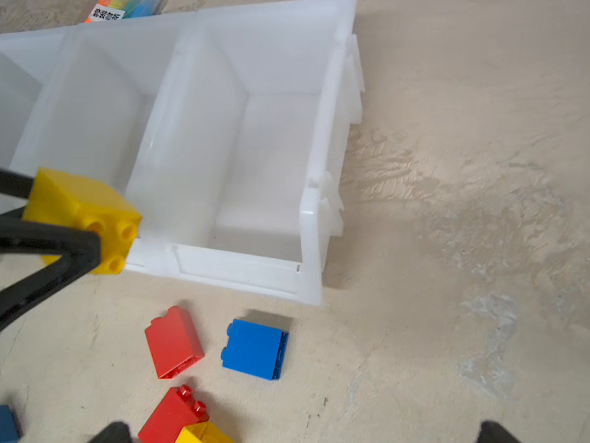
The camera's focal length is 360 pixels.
Compare the surface at (284,91) with the surface at (85,224): which one is closer to the camera? -> surface at (85,224)
How much further from the camera does the surface at (512,6) appear to be than the surface at (307,243) in mm? Just the number. -> 84
Work out how far the surface at (374,265) is from the camera's viewpoint. Measure in mm. Just the number. -> 252
what is distance of the surface at (261,331) to the camera
Measure in mm. Just the number. -> 246
Tell me the distance between the camera and the surface at (516,108). Measure in mm. Just the number. -> 260
